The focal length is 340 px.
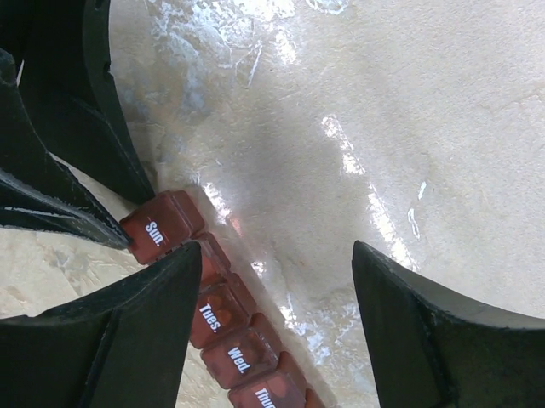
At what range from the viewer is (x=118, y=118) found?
153mm

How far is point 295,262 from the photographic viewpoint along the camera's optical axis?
7.76 inches

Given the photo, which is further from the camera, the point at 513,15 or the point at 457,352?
the point at 513,15

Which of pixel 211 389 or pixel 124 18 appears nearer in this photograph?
pixel 124 18

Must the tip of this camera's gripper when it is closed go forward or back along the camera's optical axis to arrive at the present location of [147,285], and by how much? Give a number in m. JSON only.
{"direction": "back", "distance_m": 0.056}

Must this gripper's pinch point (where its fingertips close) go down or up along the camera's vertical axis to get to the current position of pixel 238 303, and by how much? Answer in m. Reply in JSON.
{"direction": "down", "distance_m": 0.033}

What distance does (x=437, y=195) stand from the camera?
0.183 metres

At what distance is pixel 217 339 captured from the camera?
0.184 meters

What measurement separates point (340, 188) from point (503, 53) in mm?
107

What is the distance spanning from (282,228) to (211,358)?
0.271 ft

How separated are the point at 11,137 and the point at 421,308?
0.124 metres

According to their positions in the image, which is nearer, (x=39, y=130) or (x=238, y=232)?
(x=39, y=130)

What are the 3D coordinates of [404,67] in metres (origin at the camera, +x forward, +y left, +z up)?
(0.176, -0.066, 0.075)

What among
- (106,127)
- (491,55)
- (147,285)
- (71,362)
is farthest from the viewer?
(491,55)

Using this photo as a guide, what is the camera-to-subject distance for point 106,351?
68 millimetres

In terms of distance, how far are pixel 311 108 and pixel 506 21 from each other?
0.349ft

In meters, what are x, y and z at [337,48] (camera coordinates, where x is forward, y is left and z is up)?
(0.177, -0.031, 0.086)

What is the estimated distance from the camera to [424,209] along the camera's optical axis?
0.185 meters

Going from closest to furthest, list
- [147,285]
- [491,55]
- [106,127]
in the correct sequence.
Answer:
[147,285] < [106,127] < [491,55]

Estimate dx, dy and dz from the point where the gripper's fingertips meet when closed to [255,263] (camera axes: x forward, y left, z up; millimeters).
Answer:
(50, 13, -14)

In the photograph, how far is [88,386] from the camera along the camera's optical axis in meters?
0.066

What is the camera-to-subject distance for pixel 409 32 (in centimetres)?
17.3

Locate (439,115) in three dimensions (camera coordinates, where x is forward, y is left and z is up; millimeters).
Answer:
(177, -86, 50)

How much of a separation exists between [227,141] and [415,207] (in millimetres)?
111

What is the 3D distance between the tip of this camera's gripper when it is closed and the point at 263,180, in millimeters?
55

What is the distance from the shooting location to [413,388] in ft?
0.274

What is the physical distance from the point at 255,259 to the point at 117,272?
0.090 m
